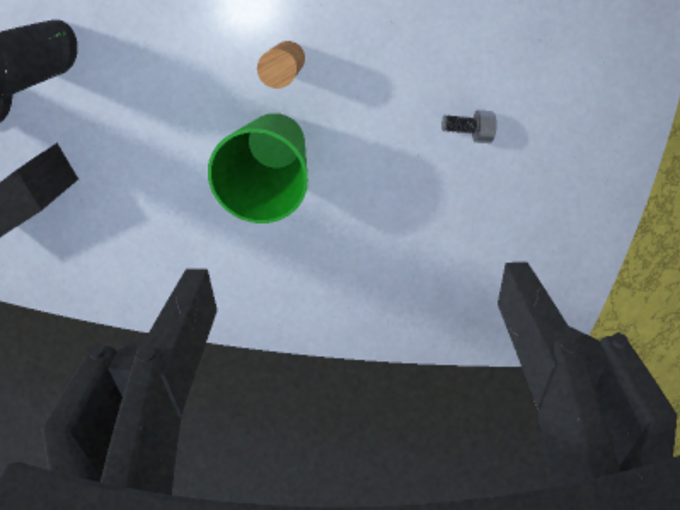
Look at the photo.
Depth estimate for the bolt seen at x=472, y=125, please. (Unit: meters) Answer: 0.385 m
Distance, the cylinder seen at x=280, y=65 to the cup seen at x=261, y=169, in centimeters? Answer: 11.9 cm
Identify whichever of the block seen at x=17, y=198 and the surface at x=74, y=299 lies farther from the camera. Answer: The surface at x=74, y=299
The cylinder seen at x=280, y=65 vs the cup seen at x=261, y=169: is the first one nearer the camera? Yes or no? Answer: Yes
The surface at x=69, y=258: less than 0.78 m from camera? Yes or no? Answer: Yes
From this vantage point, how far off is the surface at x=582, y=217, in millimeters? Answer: 453 mm
